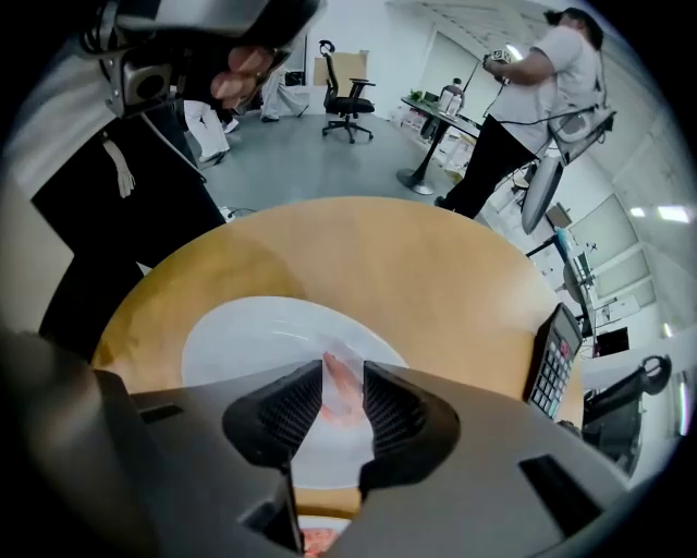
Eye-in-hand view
In this photo, does the pink shrimp near (343, 391) lie less than 7 centimetres from the point the shot was taken from?
A: Yes B: No

B

What's the distance to the white plate near (235, 338) from the camera position?
A: 15 centimetres B: 10 centimetres C: 22 centimetres

B

whats closer to the camera pixel (447, 252) or pixel (370, 131)
A: pixel (447, 252) B: pixel (370, 131)

A

